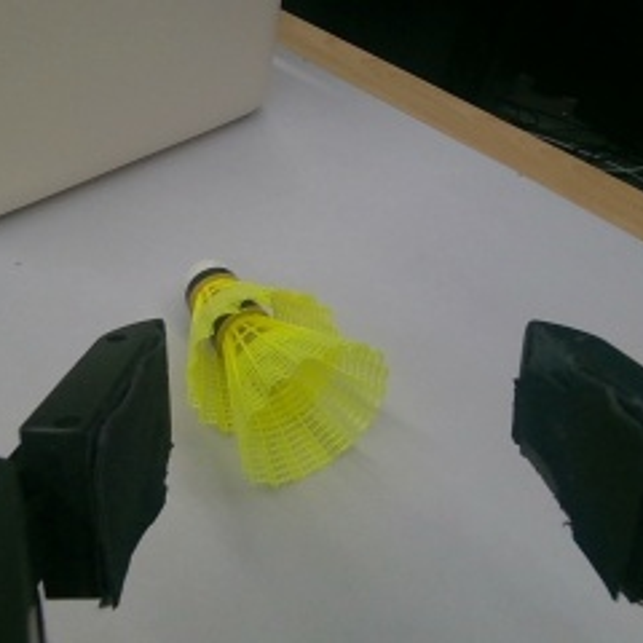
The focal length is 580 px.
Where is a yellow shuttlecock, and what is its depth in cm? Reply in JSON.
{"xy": [271, 349], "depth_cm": 21.0}
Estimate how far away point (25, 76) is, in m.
0.262
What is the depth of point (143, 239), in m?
0.308
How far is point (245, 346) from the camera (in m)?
0.216
